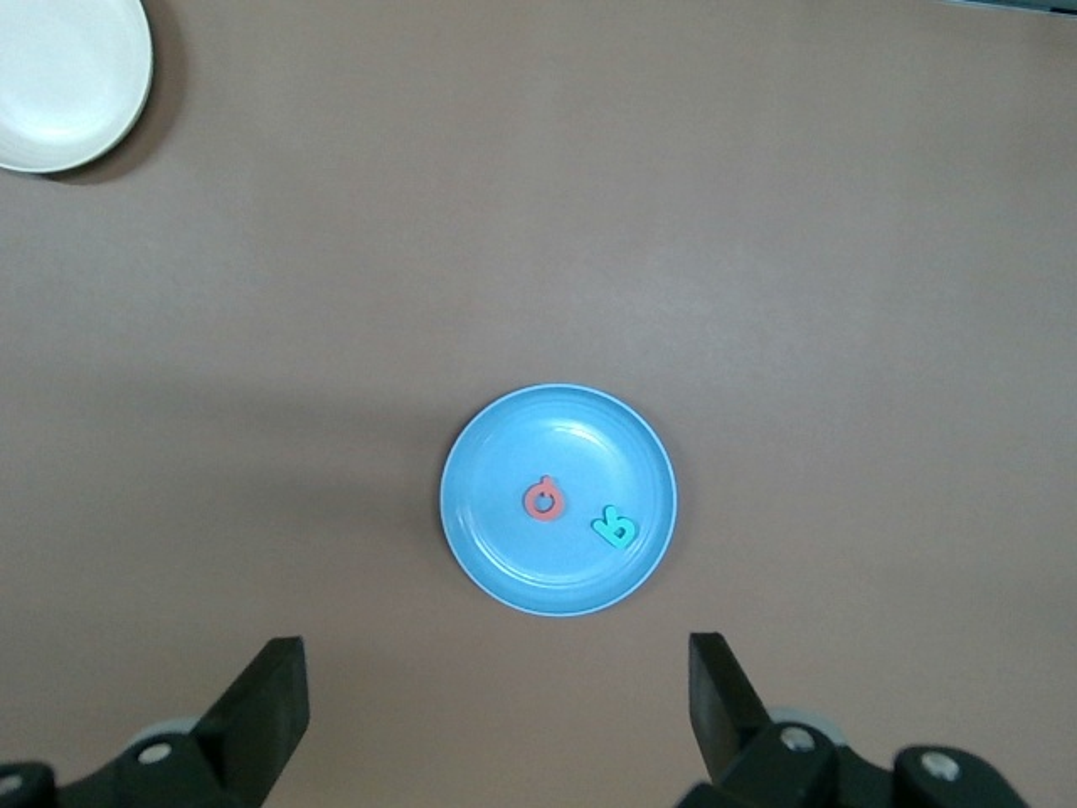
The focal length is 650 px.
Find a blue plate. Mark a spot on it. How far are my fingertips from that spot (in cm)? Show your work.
Where the fingertips would meet: pixel (499, 643), depth ~ 16.4 cm
Blue plate: pixel (559, 487), depth ~ 56.0 cm
Ahead = object depth - fingertip depth = 56.0 - 16.4 = 39.6 cm
Right of the fingertips ~ 2.6 cm
Down from the fingertips ~ 0.9 cm
Distance = sqrt(ahead**2 + right**2 + down**2) = sqrt(39.6**2 + 2.6**2 + 0.9**2) = 39.7 cm
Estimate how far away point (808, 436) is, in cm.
55.8
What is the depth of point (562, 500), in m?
0.56
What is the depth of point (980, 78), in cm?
53.5
